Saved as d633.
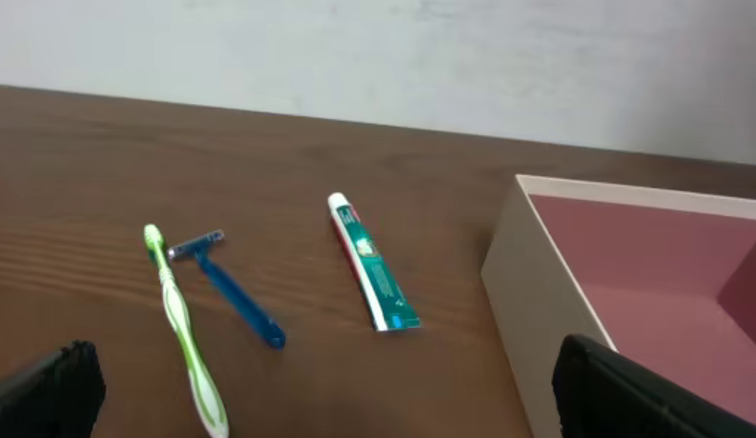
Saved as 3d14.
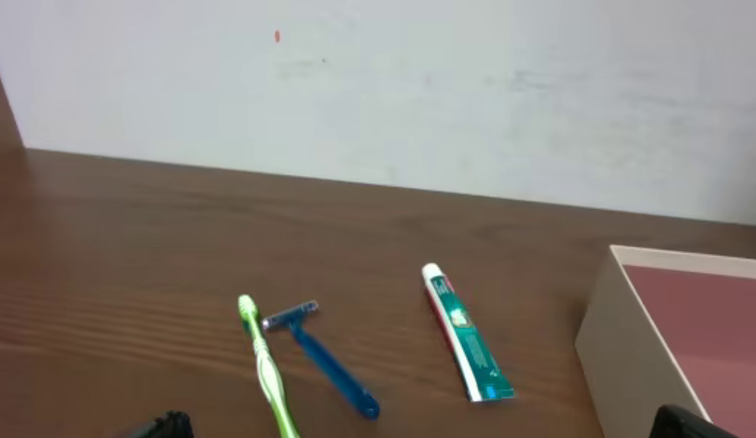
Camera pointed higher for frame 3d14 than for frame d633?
yes
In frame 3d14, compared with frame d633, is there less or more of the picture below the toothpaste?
less
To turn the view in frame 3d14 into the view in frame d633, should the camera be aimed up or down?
down
